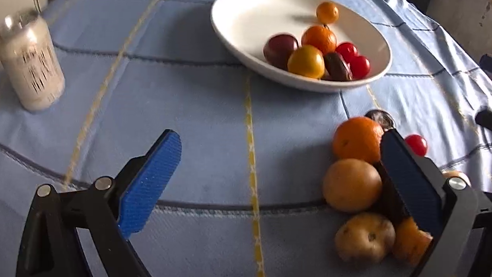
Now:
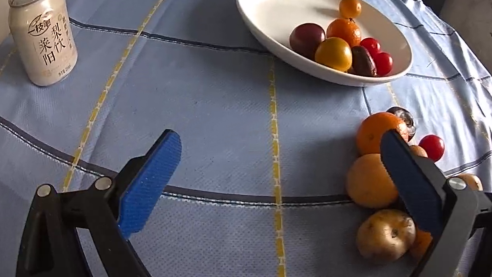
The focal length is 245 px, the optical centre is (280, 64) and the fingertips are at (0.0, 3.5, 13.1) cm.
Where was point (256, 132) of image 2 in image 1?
[233, 144]
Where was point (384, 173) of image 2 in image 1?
[360, 177]
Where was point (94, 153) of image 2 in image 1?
[84, 172]
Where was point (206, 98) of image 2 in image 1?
[186, 114]
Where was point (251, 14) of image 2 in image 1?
[226, 28]
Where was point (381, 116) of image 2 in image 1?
[356, 121]
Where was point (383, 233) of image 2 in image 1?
[360, 237]
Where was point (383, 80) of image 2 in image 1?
[361, 83]
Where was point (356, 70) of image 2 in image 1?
[332, 76]
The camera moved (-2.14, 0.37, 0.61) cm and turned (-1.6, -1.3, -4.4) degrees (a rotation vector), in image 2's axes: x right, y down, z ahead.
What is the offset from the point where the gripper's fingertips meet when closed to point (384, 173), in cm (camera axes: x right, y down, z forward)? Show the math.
Match in image 1: (360, 177)
Lens distortion: too large to triangulate
Depth ≈ 15.2 cm
Right of the camera ≈ 7.4 cm
Down from the camera ≈ 7.8 cm
Offset = (right, down, depth) − fingertips = (7.4, 7.8, 15.2) − (0.0, 3.5, 13.1) = (7.4, 4.3, 2.1) cm
Would the fingertips close on that exact spot? no
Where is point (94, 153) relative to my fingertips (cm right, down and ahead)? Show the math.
Match in image 1: (84, 172)
Lens distortion: too large to triangulate
Depth ≈ 13.8 cm
Right of the camera ≈ -14.1 cm
Down from the camera ≈ 6.8 cm
Offset = (right, down, depth) − fingertips = (-14.1, 6.8, 13.8) − (0.0, 3.5, 13.1) = (-14.1, 3.3, 0.7) cm
Would the fingertips close on that exact spot? no
